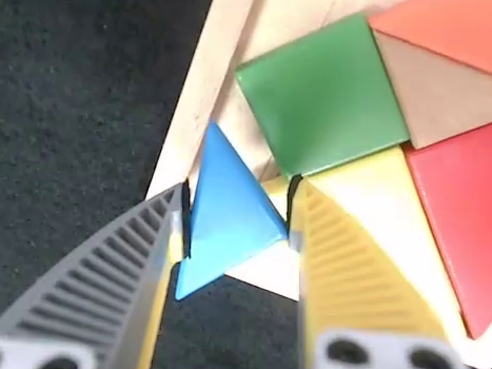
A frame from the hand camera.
Input: To move the blue triangle onto the spot of the green square by the shortest path, which way does it go in the image, right or left?
Output: Right.
Input: Put a dot at the midpoint of the blue triangle and the green square: is the green square to the dot's right or left?
Output: Right.
Input: If the items were numbered upward starting from the bottom of the picture, which of the green square or the blue triangle gets the smaller number?
Output: The blue triangle.
